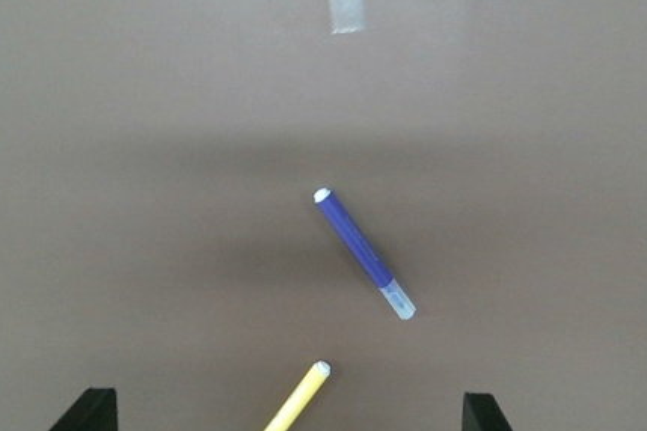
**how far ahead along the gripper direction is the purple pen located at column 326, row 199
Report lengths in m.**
~0.315 m

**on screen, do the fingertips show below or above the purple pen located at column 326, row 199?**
below

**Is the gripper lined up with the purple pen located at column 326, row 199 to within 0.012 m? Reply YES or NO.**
NO

